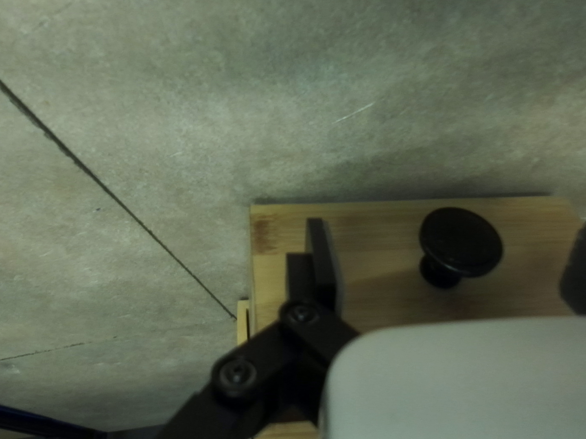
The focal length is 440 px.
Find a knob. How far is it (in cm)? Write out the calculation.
Position in the image: (461, 242)
Opposite edges: (422, 248), (502, 245)
Span in the image = √((502 - 422)² + (248 - 245)²) = 80 px
Actual span ≈ 3.0 cm
Distance from the camera = focal length · actual span / span in the image = 440 · 3.0 / 80 = 16.5 cm
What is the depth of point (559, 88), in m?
0.17
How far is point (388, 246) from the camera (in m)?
0.19
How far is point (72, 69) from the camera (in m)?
0.14
